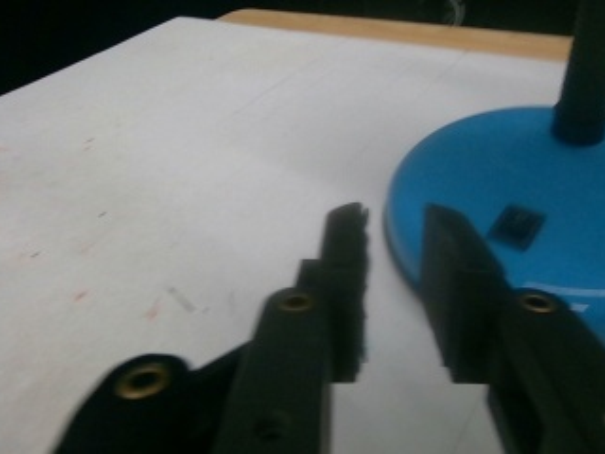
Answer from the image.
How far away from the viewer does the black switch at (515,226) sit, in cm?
15.8cm
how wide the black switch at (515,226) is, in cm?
1.5cm
